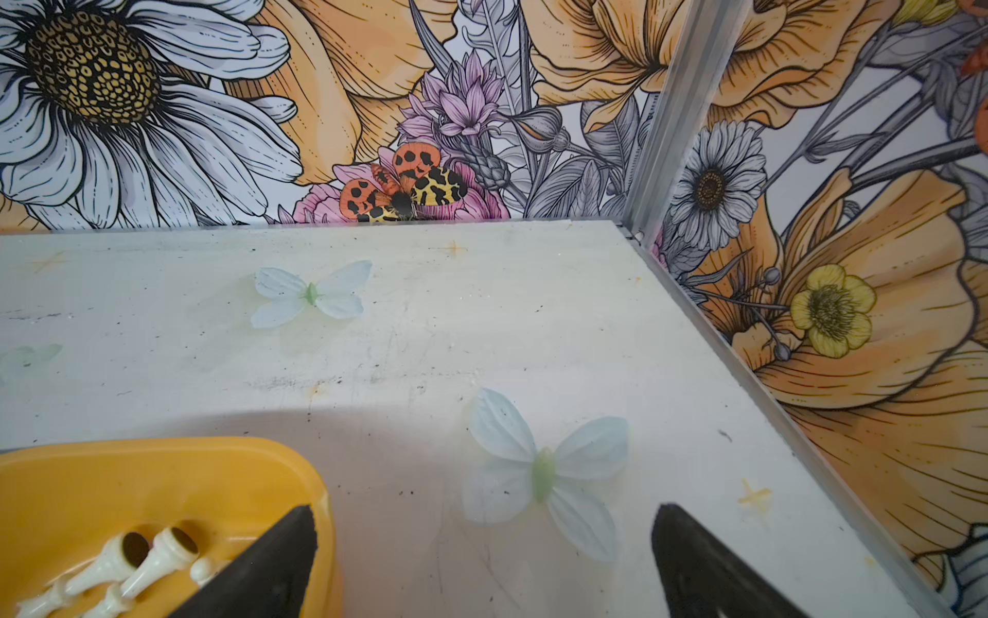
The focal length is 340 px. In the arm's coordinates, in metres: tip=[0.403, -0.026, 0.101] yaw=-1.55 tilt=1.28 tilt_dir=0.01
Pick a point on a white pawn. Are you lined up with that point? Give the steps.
White pawn: pixel (173, 554)
Where the gripper would land if it went straight down: (473, 602)
Offset right in the image ~ -0.133 m
Offset up in the image ~ 0.014 m
Image right, in the arm's axes = (cos(yaw), sin(yaw)) = (cos(-1.55), sin(-1.55)) = (0.021, -1.000)
Image up, in the arm's axes = (-sin(yaw), cos(yaw)) = (1.000, 0.021)
Move = offset right * image right + offset up * image up = -0.133 * (0.021, -1.000) + 0.014 * (1.000, 0.021) = (0.011, 0.133) m
Goal = tip + move = (0.403, -0.026) + (0.011, 0.133) = (0.414, 0.107) m
Distance to move = sqrt(0.011**2 + 0.133**2) = 0.133 m
Lined up (within 0.02 m)? 0.133 >= 0.02, so no
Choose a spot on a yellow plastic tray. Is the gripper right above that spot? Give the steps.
Yellow plastic tray: pixel (80, 494)
Where the gripper would land if it went straight down: (473, 602)
Offset right in the image ~ -0.163 m
Offset up in the image ~ 0.027 m
Image right, in the arm's axes = (cos(yaw), sin(yaw)) = (cos(-1.55), sin(-1.55)) = (0.021, -1.000)
Image up, in the arm's axes = (-sin(yaw), cos(yaw)) = (1.000, 0.021)
Move = offset right * image right + offset up * image up = -0.163 * (0.021, -1.000) + 0.027 * (1.000, 0.021) = (0.024, 0.164) m
Goal = tip + move = (0.403, -0.026) + (0.024, 0.164) = (0.427, 0.138) m
Distance to move = sqrt(0.024**2 + 0.164**2) = 0.166 m
Lined up (within 0.02 m)? 0.166 >= 0.02, so no
